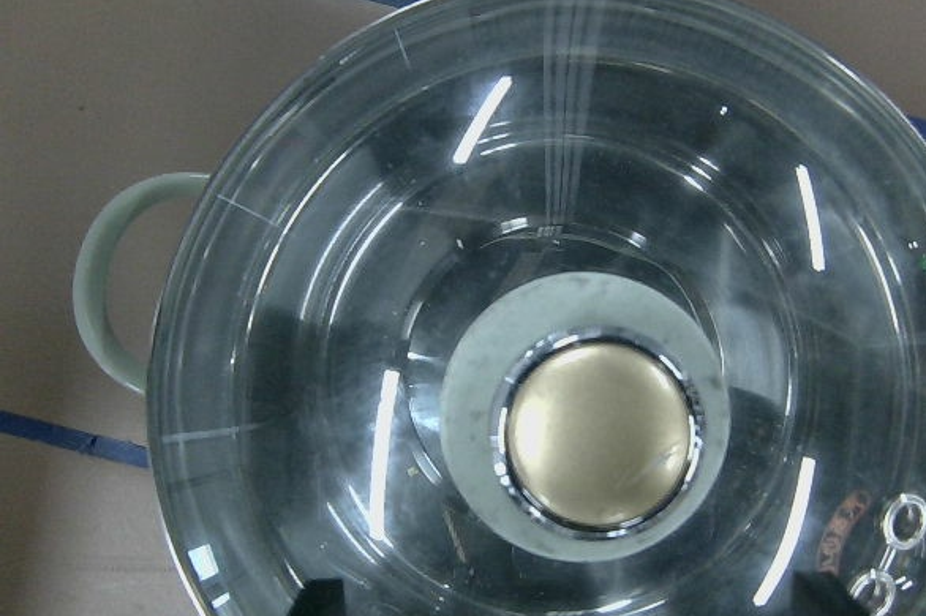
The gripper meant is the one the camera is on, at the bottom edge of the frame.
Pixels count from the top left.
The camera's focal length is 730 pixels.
> Give the fingertip-relative position of the lid at pixel (468, 405), gripper frame.
Left: 22 mm, up: 39 mm, forward: 13 mm
